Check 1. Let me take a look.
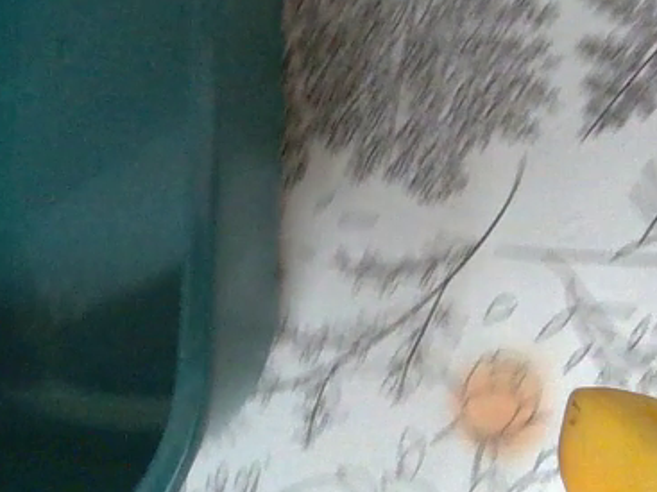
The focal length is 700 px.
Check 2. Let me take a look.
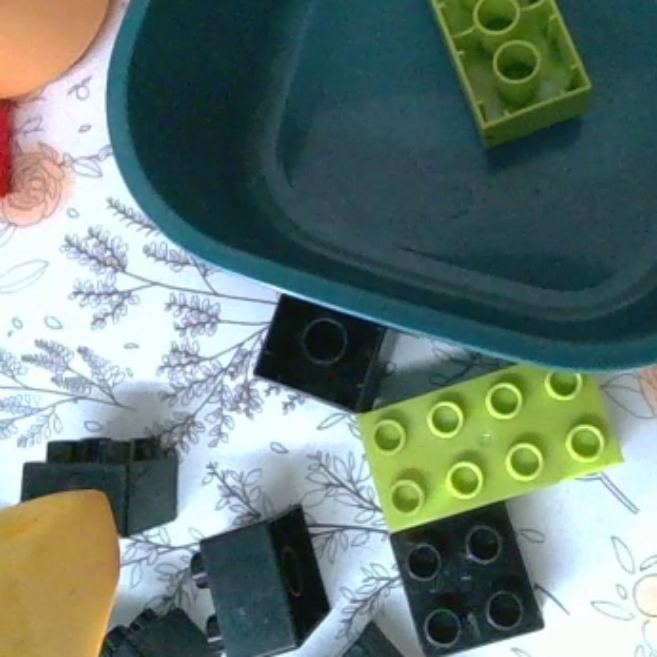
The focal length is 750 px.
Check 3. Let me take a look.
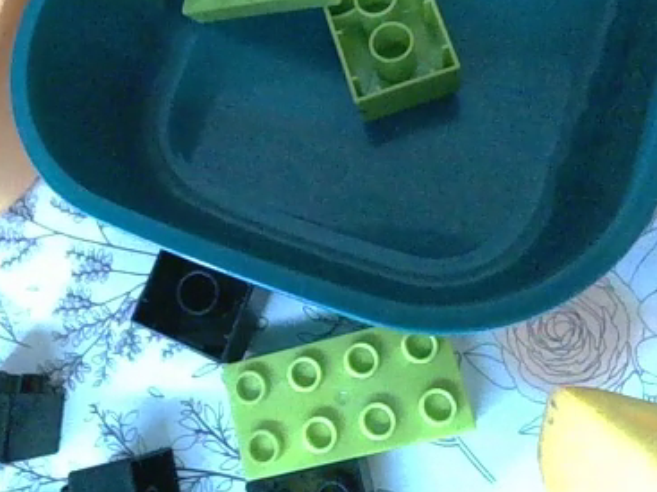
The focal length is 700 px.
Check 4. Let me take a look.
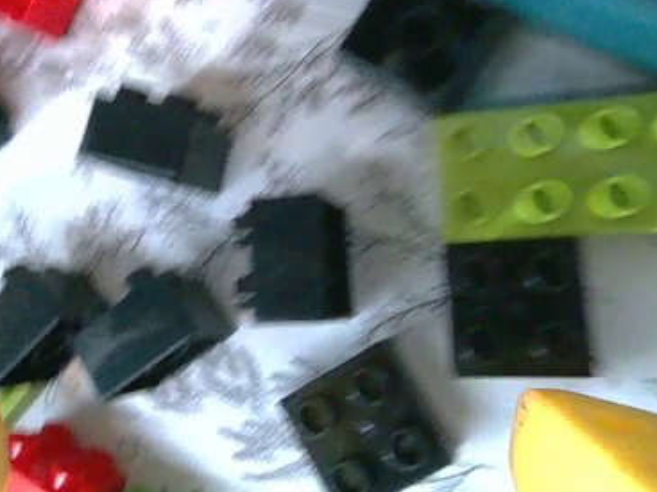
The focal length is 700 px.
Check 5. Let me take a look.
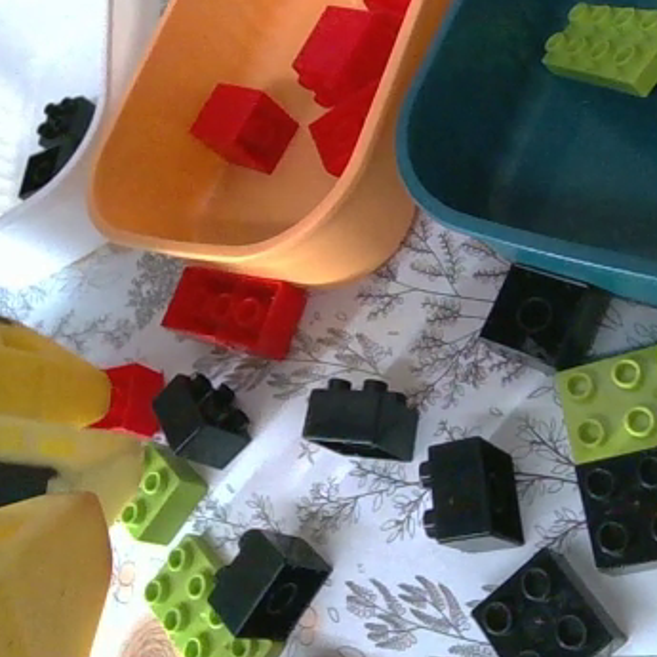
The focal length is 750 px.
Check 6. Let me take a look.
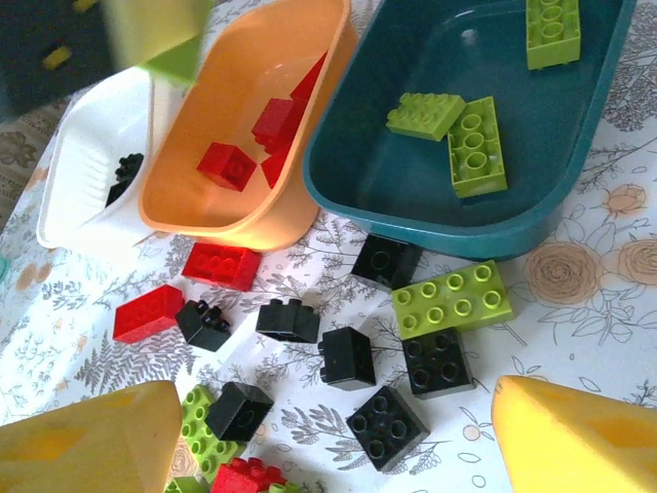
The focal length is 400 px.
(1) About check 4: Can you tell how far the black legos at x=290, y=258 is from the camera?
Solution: Roughly 6.6 inches.
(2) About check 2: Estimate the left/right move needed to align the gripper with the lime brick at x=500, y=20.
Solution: Right: 1.3 inches.
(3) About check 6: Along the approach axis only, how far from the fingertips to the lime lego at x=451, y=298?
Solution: Roughly 5.0 inches.
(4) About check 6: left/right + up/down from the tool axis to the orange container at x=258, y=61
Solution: Left: 3.0 inches, up: 2.7 inches.
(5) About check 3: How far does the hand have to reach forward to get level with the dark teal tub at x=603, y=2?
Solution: Roughly 5.7 inches.
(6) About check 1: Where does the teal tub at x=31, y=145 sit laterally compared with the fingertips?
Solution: Left: 2.7 inches.
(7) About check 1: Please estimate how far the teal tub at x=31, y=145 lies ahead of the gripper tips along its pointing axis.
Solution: Roughly 5.0 inches.
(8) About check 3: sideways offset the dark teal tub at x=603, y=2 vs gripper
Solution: Right: 4.3 inches.
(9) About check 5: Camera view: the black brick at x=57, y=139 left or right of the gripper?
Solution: Left.
